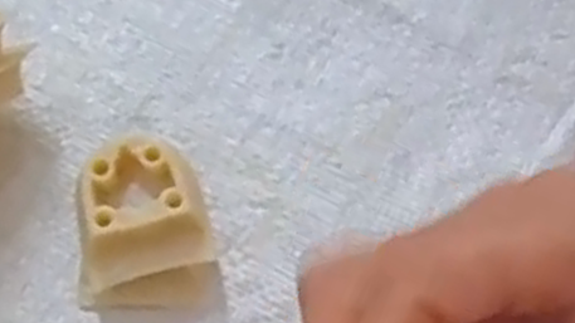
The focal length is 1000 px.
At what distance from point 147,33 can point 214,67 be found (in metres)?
0.029

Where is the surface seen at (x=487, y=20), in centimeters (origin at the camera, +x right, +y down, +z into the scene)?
(7.3, -5.2, 36.4)

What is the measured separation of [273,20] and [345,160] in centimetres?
6.4

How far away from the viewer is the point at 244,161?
339mm

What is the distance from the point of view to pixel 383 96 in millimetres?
351

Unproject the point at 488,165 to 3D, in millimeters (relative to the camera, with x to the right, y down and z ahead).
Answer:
(68, 1, 339)

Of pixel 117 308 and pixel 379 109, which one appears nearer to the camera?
pixel 117 308

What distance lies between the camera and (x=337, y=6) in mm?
369

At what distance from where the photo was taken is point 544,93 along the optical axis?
0.351 metres

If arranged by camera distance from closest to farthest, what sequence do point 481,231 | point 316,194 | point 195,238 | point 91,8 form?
point 481,231, point 195,238, point 316,194, point 91,8

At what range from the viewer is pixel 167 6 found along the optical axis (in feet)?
1.211

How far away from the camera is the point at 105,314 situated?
0.313 meters

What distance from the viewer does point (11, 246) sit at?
1.059 ft

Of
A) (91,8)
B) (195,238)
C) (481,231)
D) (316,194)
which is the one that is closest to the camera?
(481,231)

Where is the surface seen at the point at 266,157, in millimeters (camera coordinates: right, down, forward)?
(-7, -1, 339)

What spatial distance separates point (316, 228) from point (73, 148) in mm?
88

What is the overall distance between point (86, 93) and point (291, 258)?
9.5 cm

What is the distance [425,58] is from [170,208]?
0.380 ft

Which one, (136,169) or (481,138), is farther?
(481,138)

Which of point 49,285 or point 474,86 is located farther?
point 474,86

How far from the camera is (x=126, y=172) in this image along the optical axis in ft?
1.004

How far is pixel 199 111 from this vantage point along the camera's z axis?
1.143ft
